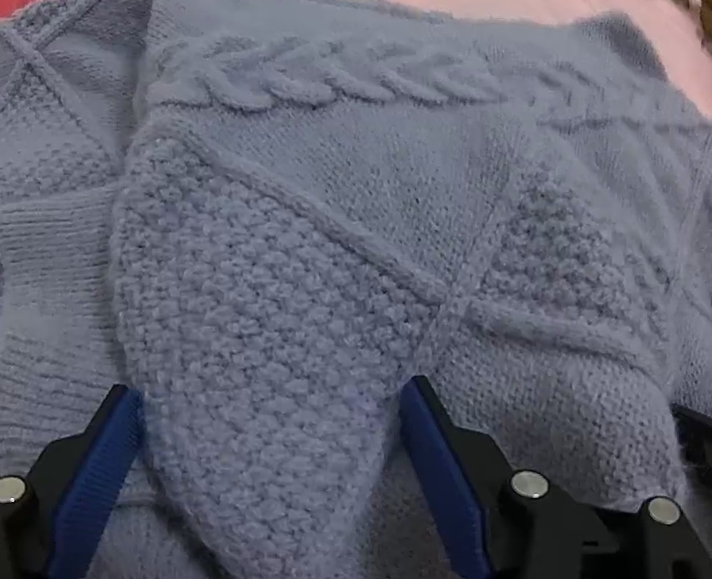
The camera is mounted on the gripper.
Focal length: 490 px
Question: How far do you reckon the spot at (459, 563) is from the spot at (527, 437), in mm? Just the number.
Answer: 47

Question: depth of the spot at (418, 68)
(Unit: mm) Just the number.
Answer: 150

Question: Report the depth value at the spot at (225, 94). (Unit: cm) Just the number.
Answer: 12.6

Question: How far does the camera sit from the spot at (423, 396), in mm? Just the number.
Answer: 105

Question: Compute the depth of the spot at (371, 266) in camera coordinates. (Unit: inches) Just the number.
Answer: 4.7

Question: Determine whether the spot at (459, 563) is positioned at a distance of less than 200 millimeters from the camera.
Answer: yes

